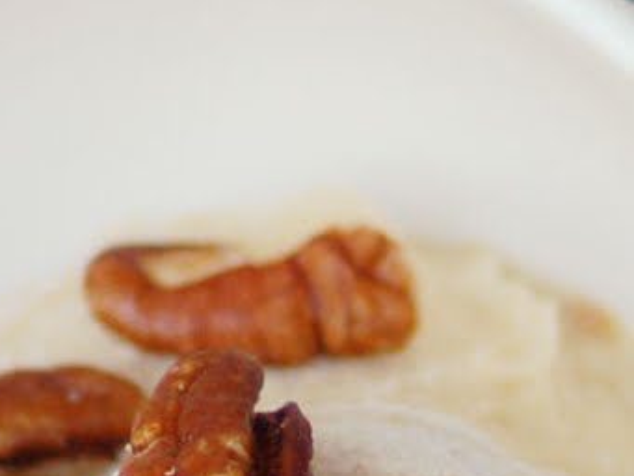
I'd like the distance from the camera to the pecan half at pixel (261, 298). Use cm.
It's roughly 39.9 centimeters from the lens.
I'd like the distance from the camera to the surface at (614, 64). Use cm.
It's roughly 38.4 centimeters from the lens.
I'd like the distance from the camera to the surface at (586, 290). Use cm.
It's roughly 39.9 centimeters from the lens.
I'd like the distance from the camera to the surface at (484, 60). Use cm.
It's roughly 40.2 centimeters from the lens.
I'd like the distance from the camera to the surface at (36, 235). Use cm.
It's roughly 42.6 centimeters from the lens.
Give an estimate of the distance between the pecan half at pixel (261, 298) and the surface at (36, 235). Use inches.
Around 1.4 inches, point to point.
